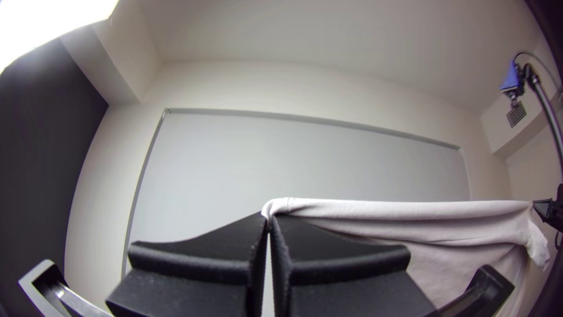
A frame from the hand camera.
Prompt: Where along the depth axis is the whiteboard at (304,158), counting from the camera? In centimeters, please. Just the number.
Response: 82.6

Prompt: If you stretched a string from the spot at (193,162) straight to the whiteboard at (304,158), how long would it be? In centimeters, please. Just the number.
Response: 47.9

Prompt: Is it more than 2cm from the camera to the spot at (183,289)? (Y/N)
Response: Y.

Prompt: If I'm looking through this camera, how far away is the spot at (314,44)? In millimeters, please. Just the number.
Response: 906

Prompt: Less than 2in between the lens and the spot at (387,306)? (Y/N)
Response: Y.

